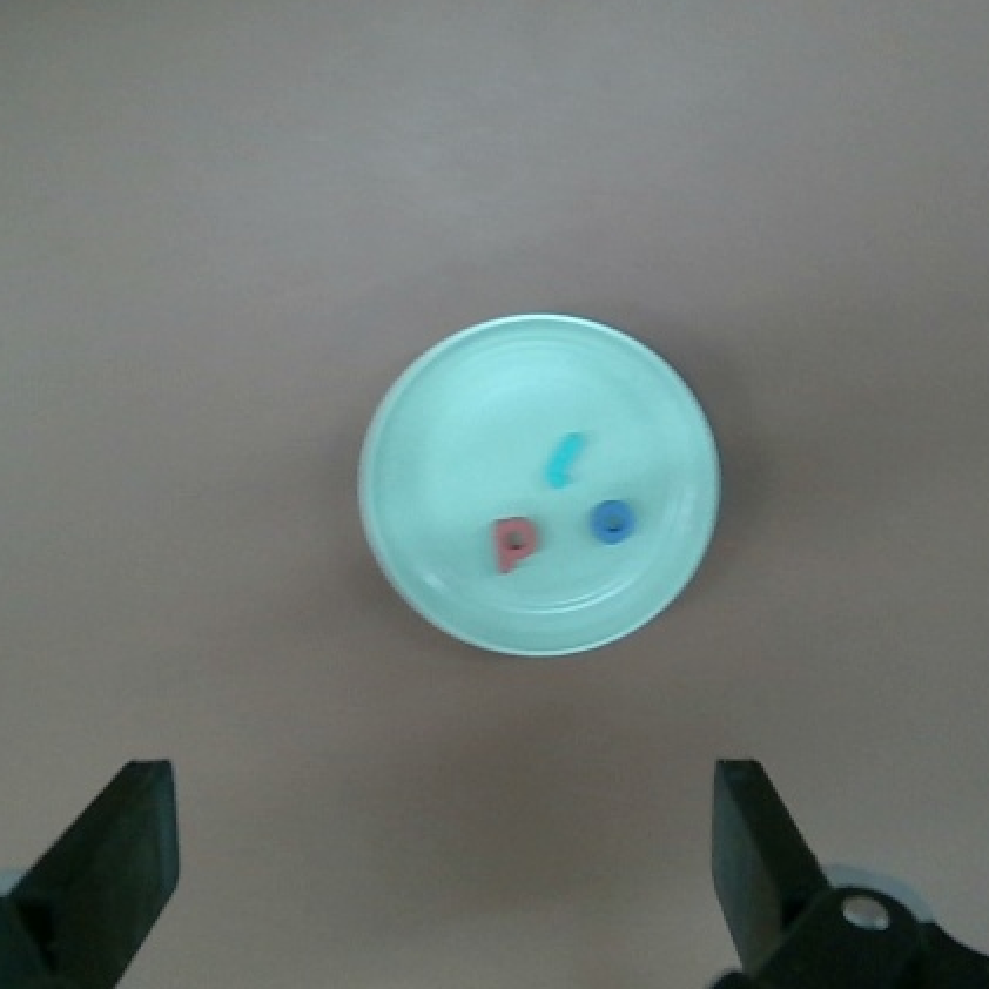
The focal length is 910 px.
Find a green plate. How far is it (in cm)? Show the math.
Position in the image: (536, 419)
Opposite edges: (360, 485), (717, 485)
Span in the image = 717 - 360 = 357 px
Actual span ≈ 19.9 cm
Distance from the camera = focal length · actual span / span in the image = 910 · 19.9 / 357 = 50.7 cm
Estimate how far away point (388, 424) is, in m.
0.51
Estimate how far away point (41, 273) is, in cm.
51.5
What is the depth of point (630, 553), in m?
0.53
